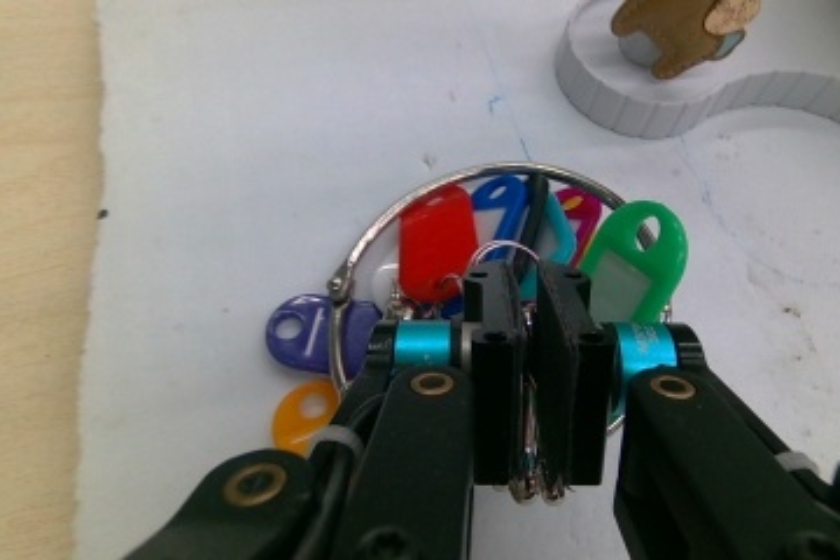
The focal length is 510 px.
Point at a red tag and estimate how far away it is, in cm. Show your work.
Position in the image: (437, 248)
Opposite edges: (402, 243), (477, 243)
Span in the image = 477 - 402 = 75 px
Real span: about 1.9 cm
Distance = focal length * real span / span in the image = 510 * 1.9 / 75 = 12.9 cm
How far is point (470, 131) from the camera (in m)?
0.172
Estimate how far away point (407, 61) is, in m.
0.183
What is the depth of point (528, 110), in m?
0.178
